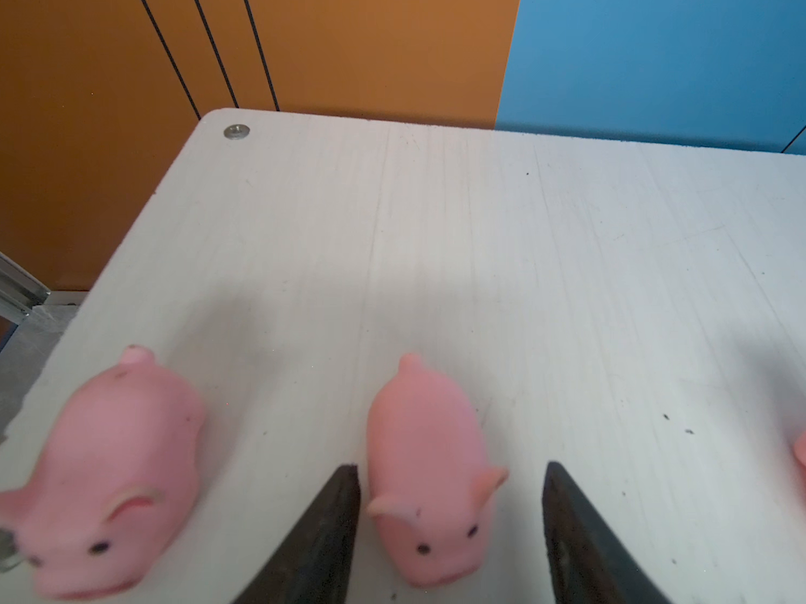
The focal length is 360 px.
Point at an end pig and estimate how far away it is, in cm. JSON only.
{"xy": [112, 480], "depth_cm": 7.7}
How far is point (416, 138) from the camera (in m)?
0.194
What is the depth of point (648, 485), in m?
0.109
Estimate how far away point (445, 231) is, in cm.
15.9
